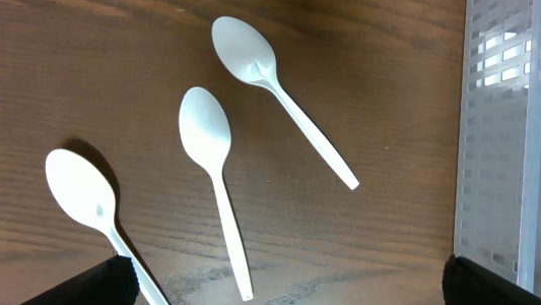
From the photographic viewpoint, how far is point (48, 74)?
25.1 cm

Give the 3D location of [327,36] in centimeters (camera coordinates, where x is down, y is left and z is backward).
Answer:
(-9.2, -4.5, -26.0)

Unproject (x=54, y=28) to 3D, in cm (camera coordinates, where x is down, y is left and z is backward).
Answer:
(-9.1, 16.0, -25.2)

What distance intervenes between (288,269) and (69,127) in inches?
7.82

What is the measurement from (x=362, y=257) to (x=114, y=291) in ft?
0.705

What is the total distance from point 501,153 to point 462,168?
0.038m

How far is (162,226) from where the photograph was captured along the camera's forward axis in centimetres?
25.5

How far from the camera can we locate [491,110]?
0.238 m

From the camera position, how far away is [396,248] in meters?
0.262

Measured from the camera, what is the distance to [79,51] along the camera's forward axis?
252 mm

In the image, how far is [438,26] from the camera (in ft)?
0.864

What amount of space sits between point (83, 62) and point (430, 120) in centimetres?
27.4

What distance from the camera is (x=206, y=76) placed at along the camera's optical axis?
0.839 feet

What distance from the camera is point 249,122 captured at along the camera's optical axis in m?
0.257

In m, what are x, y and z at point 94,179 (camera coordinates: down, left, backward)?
(0.020, 0.127, -0.244)

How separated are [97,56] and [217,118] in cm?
10.0

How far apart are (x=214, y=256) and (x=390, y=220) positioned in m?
0.143

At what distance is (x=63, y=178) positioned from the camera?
0.243 m
